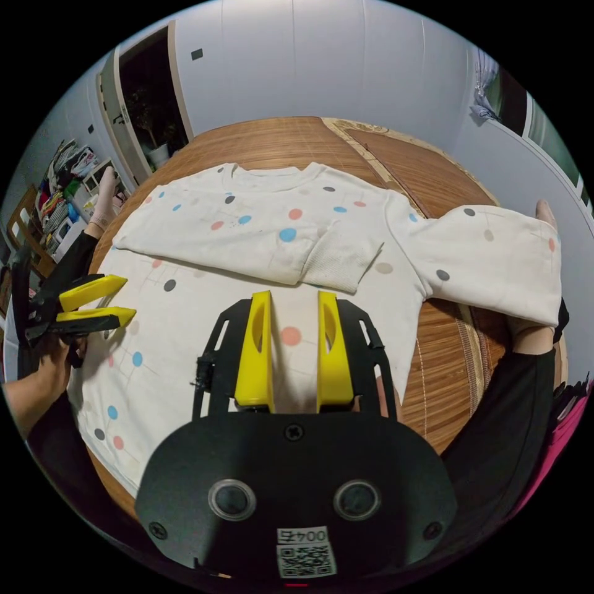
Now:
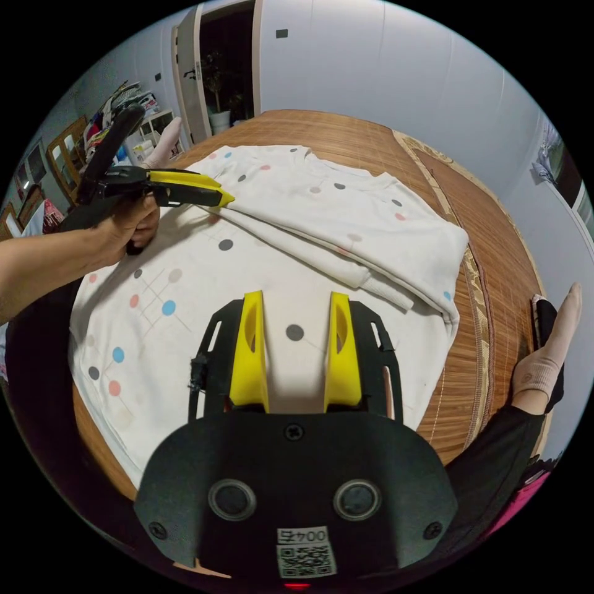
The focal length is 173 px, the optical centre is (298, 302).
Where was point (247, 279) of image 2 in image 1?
[194, 313]
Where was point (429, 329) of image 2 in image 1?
[388, 306]
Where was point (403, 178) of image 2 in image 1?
[334, 162]
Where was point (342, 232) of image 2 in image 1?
[270, 239]
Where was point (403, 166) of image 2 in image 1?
[334, 150]
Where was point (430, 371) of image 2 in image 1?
[402, 349]
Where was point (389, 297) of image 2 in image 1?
[334, 288]
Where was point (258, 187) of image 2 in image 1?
[190, 218]
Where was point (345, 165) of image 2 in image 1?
[273, 168]
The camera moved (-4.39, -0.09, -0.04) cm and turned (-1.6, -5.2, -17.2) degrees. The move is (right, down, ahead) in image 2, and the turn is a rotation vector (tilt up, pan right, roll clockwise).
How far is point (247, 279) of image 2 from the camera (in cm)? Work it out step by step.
Same point in image 1: (194, 313)
Lens distortion: too large to triangulate
Depth ≈ 18.8 cm
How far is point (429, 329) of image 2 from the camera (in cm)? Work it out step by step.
Same point in image 1: (388, 306)
Lens distortion: too large to triangulate
Depth ≈ 16.5 cm
